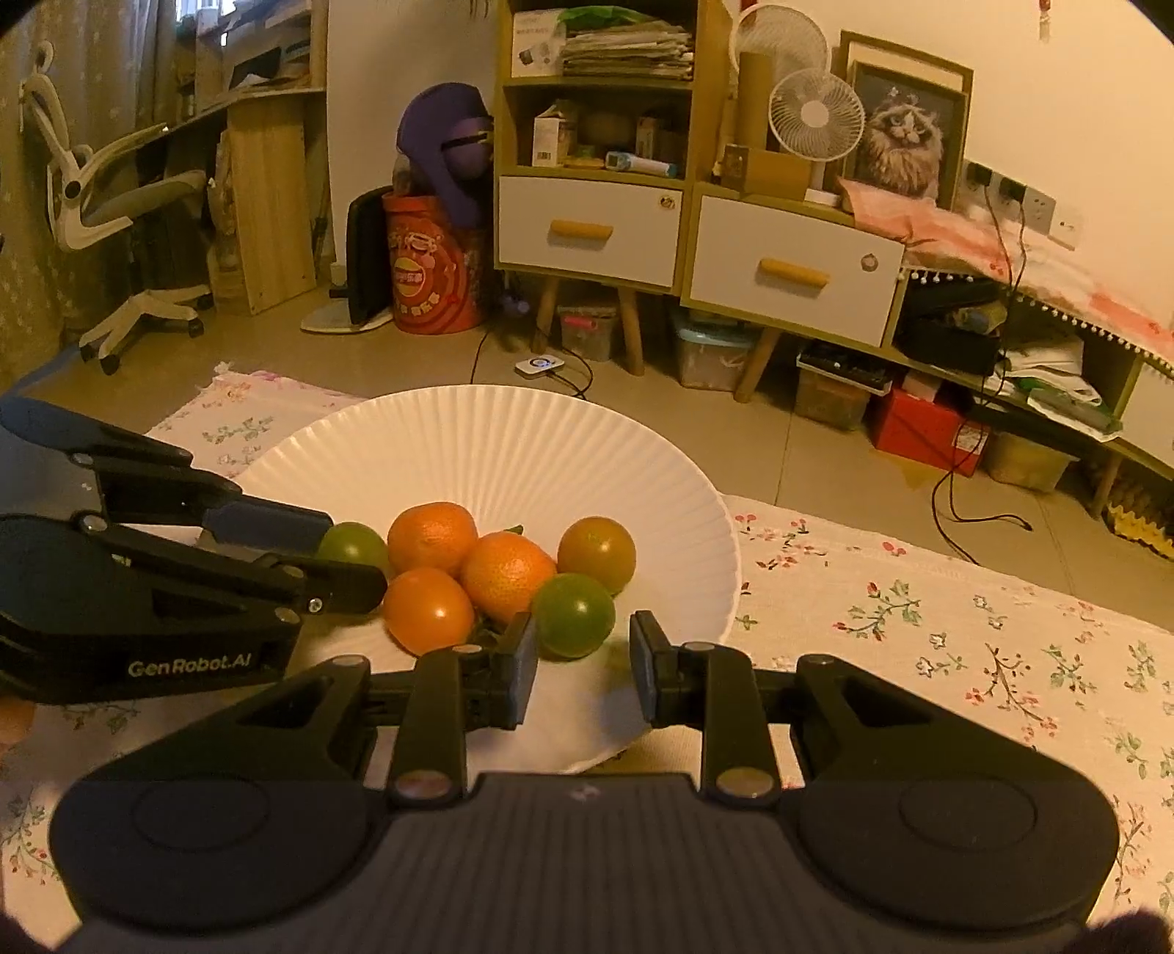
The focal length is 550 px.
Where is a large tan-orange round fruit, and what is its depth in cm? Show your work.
Location: (507, 568)
Edges: (478, 608), (529, 541)
Span in the image = √((529 − 478)² + (608 − 541)²) = 84 px
Actual span ≈ 3.0 cm
Depth = focal length × actual span / span in the image = 550 × 3.0 / 84 = 19.6 cm
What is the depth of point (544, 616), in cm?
17.2
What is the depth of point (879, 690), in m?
0.07
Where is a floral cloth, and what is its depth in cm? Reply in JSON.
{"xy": [972, 647], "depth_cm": 20.1}
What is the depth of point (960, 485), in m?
0.86
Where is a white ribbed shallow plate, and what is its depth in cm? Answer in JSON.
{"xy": [532, 459], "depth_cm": 26.3}
